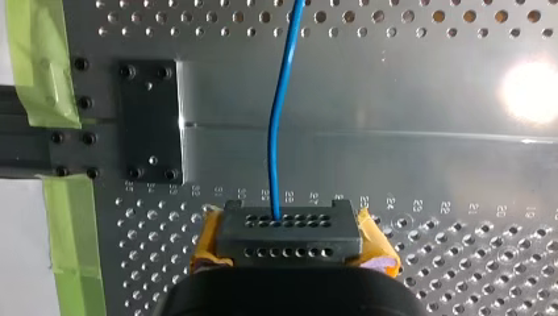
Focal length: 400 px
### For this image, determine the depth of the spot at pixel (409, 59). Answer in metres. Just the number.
0.280

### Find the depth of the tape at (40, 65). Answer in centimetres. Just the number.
32.4

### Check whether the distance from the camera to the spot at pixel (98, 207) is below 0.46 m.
yes

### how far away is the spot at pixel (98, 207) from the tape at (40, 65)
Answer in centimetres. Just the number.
12.7

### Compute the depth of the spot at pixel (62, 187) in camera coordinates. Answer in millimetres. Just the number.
354

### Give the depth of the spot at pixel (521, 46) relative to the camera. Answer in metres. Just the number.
0.266

